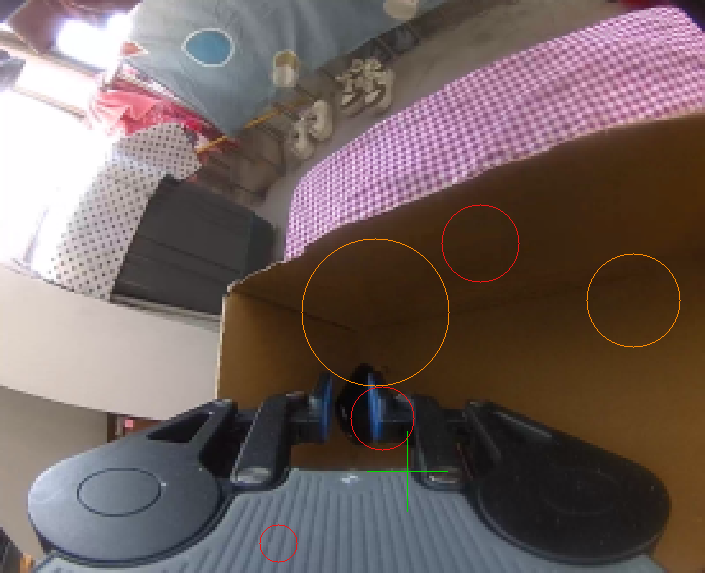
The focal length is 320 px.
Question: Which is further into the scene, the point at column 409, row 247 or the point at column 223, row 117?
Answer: point at column 223, row 117

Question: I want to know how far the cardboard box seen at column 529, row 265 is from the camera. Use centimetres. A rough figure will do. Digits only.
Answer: 14

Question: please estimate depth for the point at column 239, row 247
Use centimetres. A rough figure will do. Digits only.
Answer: 112

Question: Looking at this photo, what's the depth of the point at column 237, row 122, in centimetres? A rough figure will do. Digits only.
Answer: 132

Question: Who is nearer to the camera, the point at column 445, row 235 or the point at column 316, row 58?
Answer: point at column 445, row 235

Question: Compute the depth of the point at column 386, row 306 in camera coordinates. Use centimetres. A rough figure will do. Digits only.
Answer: 19

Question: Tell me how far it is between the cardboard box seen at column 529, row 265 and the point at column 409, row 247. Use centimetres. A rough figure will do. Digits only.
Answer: 6

